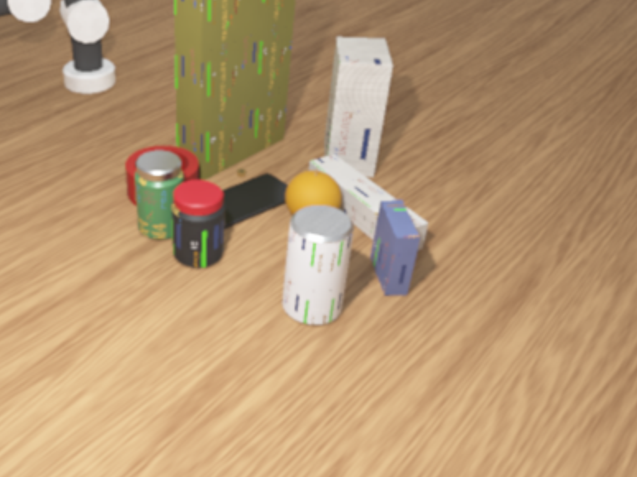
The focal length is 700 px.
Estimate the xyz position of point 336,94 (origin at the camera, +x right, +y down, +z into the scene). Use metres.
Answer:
(0.024, -0.199, 0.992)

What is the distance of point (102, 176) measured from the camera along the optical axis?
1.007m

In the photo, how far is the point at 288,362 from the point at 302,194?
0.250m

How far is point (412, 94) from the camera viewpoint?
1319 mm

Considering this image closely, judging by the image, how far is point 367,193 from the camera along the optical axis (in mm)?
959

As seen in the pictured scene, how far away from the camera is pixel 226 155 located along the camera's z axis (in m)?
1.039

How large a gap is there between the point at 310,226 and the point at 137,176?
9.79 inches

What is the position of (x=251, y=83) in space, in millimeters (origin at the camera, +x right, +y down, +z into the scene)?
(-96, -224, 1012)

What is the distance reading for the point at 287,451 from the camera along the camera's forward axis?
0.663m

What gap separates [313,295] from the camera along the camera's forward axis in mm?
773

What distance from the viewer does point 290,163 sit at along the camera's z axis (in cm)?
108.5

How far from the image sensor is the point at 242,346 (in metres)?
0.764

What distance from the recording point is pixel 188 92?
950mm

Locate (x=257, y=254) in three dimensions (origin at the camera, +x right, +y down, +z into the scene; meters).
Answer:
(-0.077, 0.020, 0.896)
